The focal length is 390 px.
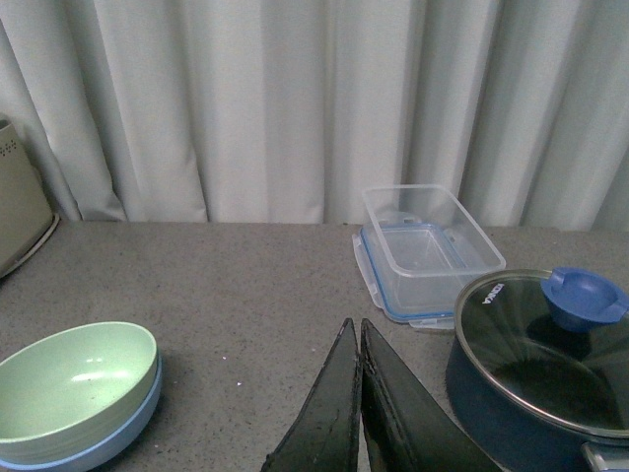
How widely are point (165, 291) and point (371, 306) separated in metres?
0.267

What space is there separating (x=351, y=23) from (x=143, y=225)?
0.448m

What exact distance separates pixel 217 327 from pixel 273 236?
203mm

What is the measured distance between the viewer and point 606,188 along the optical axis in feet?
1.983

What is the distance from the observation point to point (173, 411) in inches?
14.24

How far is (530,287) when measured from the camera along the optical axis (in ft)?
1.203

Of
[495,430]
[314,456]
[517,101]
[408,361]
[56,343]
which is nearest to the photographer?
[314,456]

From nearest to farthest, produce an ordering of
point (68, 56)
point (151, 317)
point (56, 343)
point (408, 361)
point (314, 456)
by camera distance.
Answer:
point (314, 456) → point (56, 343) → point (408, 361) → point (151, 317) → point (68, 56)

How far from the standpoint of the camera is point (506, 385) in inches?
10.93

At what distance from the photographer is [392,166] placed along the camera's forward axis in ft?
1.967

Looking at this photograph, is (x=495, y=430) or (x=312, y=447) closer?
(x=312, y=447)

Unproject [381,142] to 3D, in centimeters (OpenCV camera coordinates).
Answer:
(9.8, -13.8, 58.0)

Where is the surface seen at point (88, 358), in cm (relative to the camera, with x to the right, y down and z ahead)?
(-21.6, 11.7, 37.0)

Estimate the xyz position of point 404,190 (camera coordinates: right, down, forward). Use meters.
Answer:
(0.143, -0.072, 0.626)

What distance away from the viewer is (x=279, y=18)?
48.2cm

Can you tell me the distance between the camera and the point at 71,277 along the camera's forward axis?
0.540 m

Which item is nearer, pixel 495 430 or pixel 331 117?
pixel 495 430

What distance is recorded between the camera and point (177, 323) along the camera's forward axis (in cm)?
45.9

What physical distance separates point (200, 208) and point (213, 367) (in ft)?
1.015

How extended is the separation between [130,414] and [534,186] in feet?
2.098

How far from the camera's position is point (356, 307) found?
18.82 inches

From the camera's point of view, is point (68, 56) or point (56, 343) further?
point (68, 56)

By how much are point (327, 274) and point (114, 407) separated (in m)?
0.312
